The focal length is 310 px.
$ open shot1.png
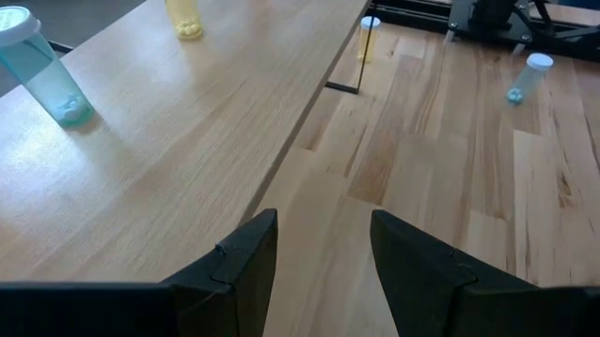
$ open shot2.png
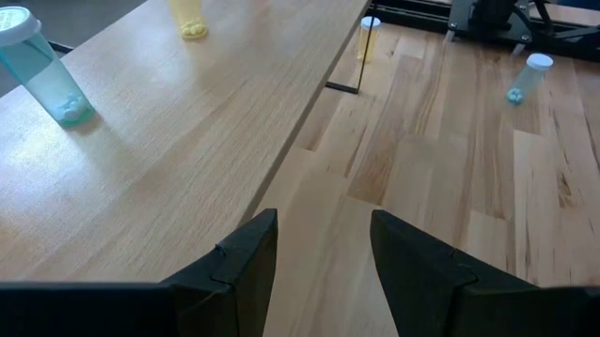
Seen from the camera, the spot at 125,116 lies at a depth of 7.8 in.
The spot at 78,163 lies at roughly 6.9 in from the camera.
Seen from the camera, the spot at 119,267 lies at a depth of 5.5 in.
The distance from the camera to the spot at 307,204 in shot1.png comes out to 12.8 in.
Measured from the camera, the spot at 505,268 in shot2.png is 11.1 in away.
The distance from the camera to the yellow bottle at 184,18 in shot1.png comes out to 9.6 in.
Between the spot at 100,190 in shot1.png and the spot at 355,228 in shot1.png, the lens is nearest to the spot at 100,190 in shot1.png.
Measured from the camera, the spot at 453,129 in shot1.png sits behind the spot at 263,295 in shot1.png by 12.2 in.
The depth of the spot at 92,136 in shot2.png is 7.4 in.
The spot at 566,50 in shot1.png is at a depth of 18.6 in.
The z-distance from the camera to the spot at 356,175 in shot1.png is 13.7 in.
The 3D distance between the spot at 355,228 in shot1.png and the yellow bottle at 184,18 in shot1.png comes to 9.6 in.
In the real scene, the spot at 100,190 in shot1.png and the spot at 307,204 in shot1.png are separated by 7.9 in, point to point.
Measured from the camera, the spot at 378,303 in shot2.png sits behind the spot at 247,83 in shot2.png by 2.0 in.
